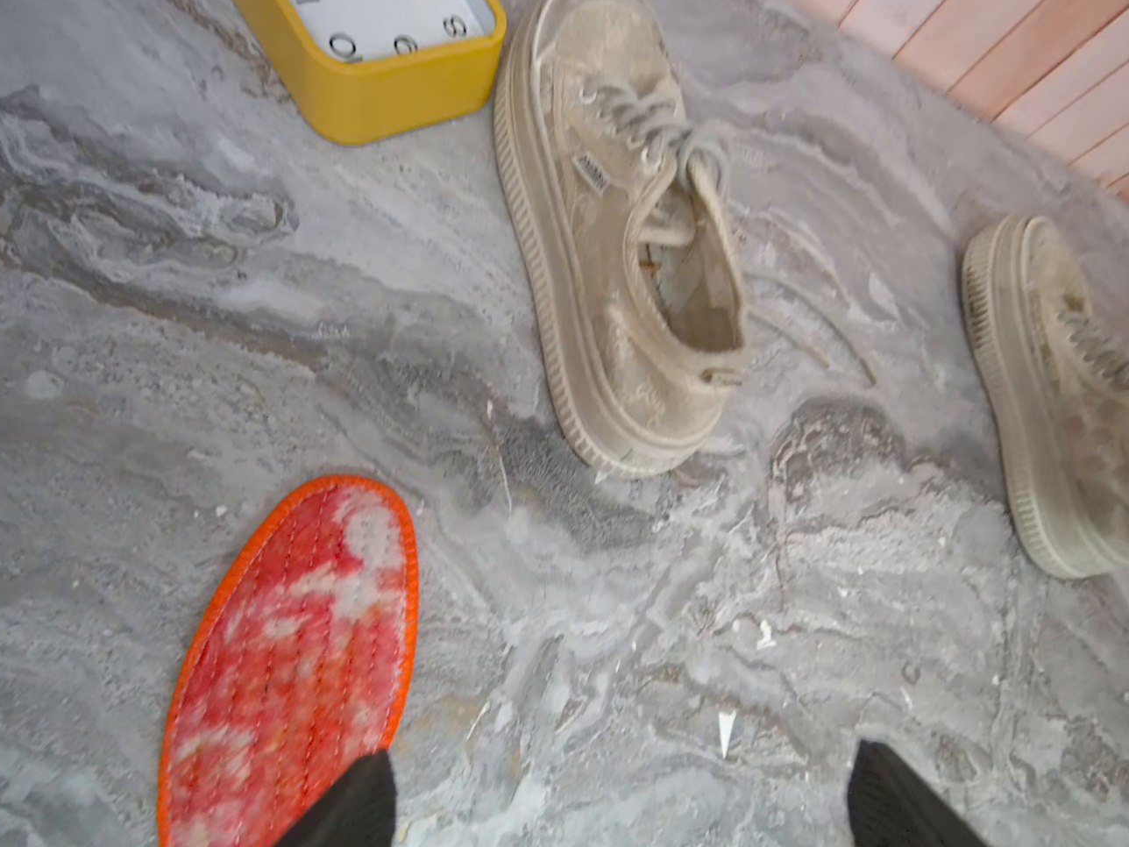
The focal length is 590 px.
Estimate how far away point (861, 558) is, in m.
0.342
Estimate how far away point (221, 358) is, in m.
0.233
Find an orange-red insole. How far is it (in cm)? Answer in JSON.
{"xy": [296, 669], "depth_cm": 21.2}
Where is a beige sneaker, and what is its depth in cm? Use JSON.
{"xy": [612, 172], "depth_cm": 24.7}
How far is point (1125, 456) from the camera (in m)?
0.362
